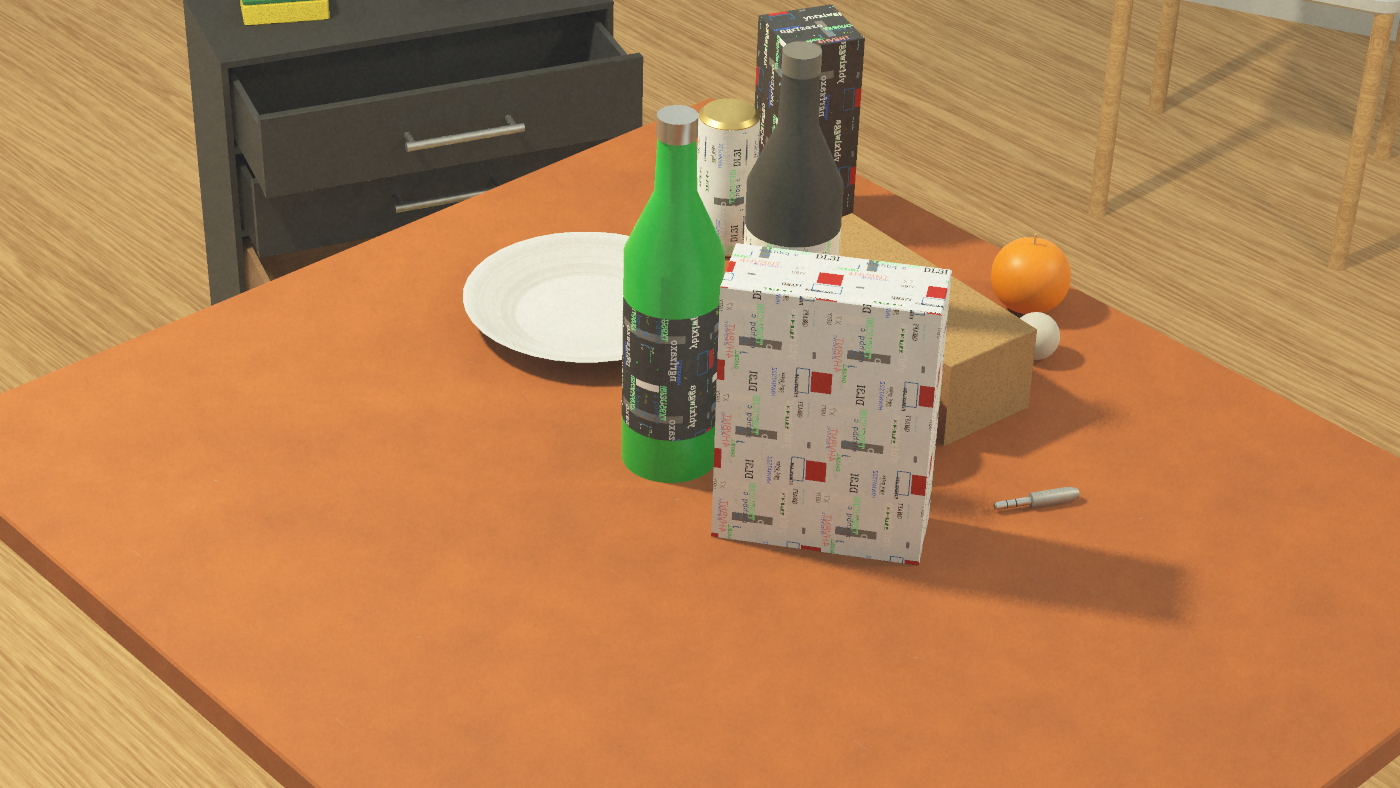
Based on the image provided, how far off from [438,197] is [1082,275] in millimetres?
1152

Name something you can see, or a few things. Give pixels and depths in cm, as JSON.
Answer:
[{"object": "plug", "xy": [1041, 498], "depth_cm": 202.0}, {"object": "bottle", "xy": [671, 317], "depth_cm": 195.5}]

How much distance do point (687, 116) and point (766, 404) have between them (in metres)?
0.215

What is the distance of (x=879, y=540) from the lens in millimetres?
1956

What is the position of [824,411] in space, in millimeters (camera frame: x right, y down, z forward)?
(90, 13, 1901)

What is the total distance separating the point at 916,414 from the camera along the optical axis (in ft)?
6.192

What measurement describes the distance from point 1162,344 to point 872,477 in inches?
16.16

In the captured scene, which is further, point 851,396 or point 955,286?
point 955,286

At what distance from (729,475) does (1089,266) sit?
85.57 inches

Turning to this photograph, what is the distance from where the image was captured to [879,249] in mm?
2190

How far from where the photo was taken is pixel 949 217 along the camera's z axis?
414.2 cm

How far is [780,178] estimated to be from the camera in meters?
2.025

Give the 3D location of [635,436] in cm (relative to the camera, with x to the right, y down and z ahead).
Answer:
(-5.0, 3.3, 202.9)

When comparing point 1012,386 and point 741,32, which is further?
point 741,32

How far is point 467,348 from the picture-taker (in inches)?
86.21

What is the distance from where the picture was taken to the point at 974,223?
4129 millimetres

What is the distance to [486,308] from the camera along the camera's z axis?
221.4cm

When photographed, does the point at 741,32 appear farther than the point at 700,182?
Yes
